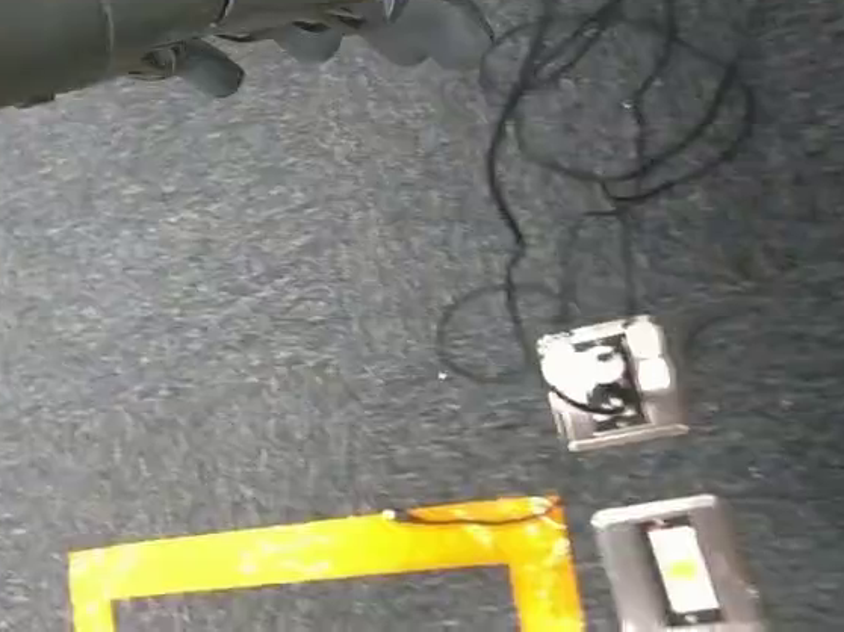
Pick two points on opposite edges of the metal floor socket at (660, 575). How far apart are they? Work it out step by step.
Real span ≈ 11.0 cm
Edges: (611, 588), (739, 556)
Span in the image = √((739 - 611)² + (588 - 556)²) = 132 px
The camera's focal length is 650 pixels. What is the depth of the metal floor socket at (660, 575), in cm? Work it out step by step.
Depth = focal length · real span / span in the image = 650 · 11.0 / 132 = 54.2 cm
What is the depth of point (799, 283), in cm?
57.3
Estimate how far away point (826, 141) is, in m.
0.585
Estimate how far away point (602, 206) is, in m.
0.648
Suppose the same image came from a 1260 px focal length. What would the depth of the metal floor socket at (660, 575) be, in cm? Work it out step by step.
Depth = focal length · real span / span in the image = 1260 · 11.0 / 132 = 105.0 cm
